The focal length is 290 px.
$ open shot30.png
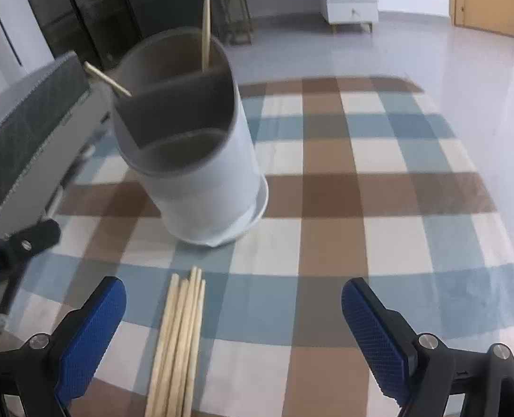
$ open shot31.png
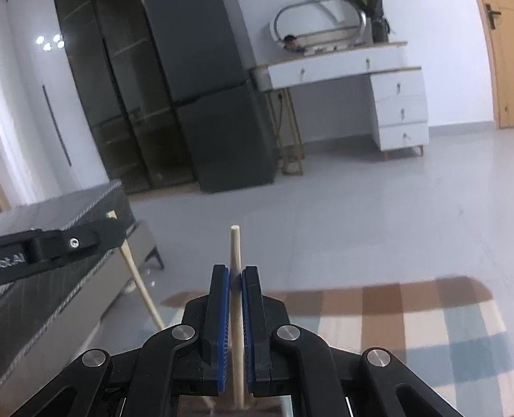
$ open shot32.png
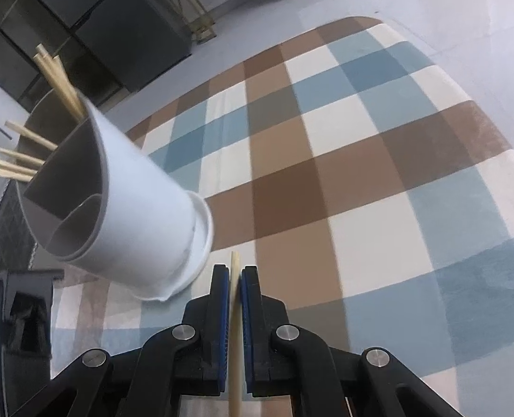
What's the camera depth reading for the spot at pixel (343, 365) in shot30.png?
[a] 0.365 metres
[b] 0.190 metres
[b]

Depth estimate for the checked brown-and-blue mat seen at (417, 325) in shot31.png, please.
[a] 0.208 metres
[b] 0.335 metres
[b]

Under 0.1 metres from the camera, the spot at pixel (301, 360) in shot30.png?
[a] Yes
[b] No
[b]

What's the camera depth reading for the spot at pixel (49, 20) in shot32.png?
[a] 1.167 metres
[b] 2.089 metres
[a]

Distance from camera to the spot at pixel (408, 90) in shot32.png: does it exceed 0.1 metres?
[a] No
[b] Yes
[b]

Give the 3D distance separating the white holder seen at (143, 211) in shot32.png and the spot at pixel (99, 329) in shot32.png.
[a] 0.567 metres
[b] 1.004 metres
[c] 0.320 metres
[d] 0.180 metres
[d]

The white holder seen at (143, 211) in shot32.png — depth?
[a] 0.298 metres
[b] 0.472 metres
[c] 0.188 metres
[c]

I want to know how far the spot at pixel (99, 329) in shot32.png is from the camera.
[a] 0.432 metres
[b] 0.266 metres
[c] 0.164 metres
[b]

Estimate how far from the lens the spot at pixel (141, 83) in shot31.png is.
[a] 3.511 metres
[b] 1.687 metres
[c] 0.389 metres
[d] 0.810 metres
[b]

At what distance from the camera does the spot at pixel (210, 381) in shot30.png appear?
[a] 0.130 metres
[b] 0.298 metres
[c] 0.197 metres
[c]

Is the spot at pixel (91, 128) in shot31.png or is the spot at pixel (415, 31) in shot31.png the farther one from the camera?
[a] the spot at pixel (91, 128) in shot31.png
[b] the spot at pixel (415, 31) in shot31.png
[a]

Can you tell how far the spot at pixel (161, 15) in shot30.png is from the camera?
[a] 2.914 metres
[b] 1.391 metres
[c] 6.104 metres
[b]

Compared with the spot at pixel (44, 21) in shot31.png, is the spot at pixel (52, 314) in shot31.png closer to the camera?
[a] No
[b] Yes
[b]

